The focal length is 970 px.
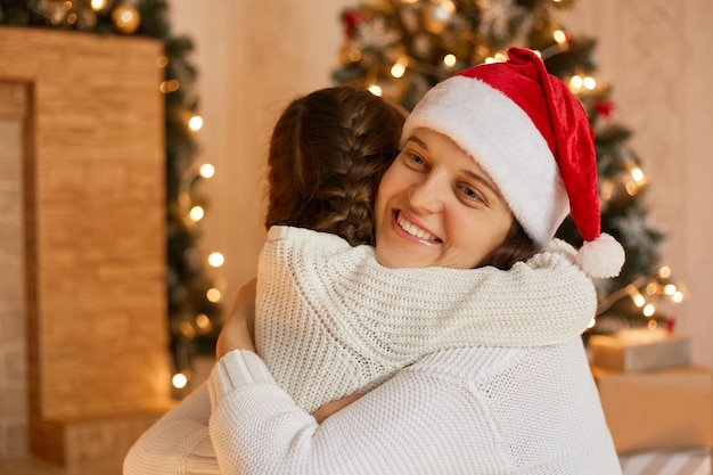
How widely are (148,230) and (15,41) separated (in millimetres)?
845

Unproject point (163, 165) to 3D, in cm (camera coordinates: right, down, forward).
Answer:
(-76, -28, 384)

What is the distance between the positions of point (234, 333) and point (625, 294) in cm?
260

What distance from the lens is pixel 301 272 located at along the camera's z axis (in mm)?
1333

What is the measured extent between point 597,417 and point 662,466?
2107mm

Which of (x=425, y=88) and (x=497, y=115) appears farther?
(x=425, y=88)

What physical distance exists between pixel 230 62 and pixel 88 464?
89.9 inches

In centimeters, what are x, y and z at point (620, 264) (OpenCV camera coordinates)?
(38, 4, 140)

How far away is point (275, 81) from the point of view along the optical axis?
16.4ft

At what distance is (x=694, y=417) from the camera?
11.0 feet

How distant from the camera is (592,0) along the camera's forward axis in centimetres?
457

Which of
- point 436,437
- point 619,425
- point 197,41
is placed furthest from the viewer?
point 197,41

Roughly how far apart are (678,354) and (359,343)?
2.48 m

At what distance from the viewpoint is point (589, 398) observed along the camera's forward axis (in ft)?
4.43

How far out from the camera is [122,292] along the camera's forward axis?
3736mm

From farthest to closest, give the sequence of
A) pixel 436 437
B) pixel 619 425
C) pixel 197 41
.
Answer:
pixel 197 41 → pixel 619 425 → pixel 436 437

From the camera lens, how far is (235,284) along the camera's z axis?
506 cm

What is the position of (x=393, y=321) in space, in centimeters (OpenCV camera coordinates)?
(5, 11, 128)

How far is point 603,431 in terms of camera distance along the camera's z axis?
1397 mm

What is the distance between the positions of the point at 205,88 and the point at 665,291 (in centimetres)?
247

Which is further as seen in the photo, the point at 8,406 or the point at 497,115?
the point at 8,406

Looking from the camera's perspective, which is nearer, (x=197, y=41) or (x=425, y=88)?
(x=425, y=88)

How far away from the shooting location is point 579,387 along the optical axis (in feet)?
4.34
